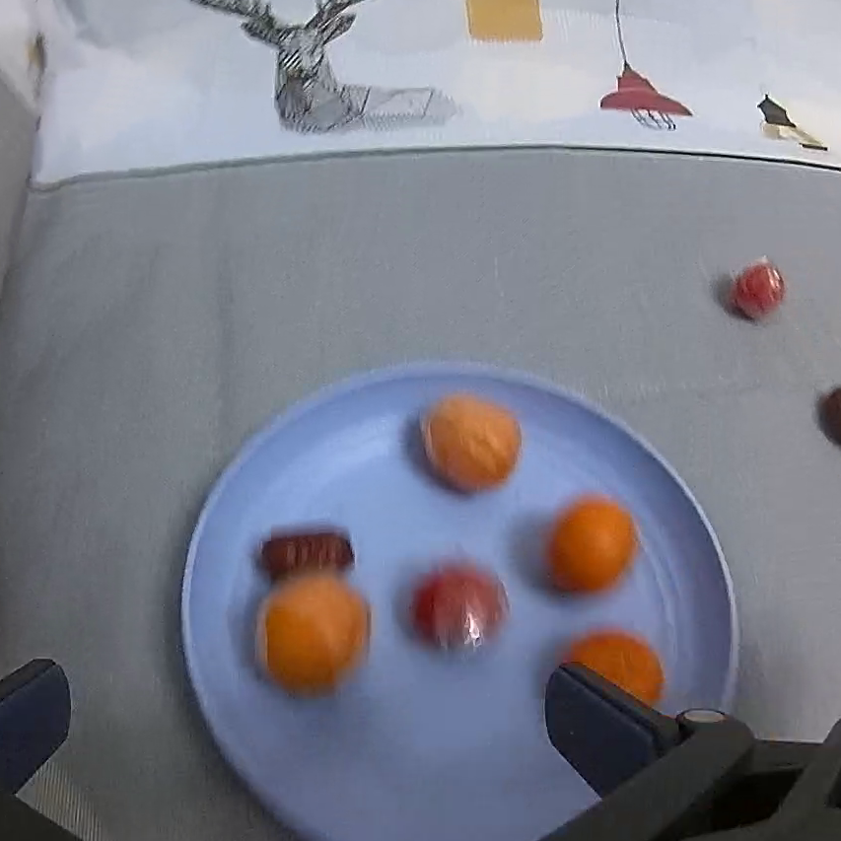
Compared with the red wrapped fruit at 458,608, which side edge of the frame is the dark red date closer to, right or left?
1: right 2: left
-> 2: left
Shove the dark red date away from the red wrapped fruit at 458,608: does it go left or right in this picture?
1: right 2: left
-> 2: left
